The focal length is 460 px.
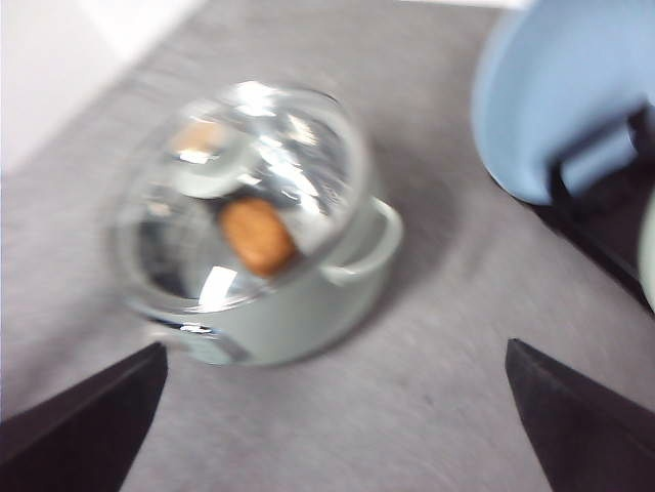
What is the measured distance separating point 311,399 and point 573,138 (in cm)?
33.3

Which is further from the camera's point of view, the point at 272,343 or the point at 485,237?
the point at 485,237

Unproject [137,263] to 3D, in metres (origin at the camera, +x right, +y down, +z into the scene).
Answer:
(-0.172, 0.017, 0.402)

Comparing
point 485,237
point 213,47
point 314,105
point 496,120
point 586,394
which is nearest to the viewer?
point 586,394

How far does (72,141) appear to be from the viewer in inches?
29.60

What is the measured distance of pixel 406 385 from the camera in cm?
39.3

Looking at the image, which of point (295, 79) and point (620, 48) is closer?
point (620, 48)

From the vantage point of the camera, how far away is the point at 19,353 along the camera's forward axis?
543 mm

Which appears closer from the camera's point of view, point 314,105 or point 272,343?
point 272,343

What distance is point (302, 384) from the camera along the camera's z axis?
42.1cm

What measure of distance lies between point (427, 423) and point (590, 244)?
206 millimetres

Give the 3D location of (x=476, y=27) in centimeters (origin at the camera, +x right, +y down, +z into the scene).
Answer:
(18.6, -28.9, 61.8)

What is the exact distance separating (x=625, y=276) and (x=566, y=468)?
0.346m

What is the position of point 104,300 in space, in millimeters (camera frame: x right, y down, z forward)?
(-273, 66, 549)

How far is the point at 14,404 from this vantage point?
1.661ft

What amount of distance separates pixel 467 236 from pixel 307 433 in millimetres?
236

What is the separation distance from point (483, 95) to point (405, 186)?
0.526ft

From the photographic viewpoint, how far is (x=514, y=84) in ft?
1.261

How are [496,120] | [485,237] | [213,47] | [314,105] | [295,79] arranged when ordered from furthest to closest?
1. [213,47]
2. [295,79]
3. [485,237]
4. [314,105]
5. [496,120]

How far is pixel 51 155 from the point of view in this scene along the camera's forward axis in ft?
2.454

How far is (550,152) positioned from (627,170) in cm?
7.2

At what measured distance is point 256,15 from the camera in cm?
80.3

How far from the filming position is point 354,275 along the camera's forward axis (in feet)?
1.095
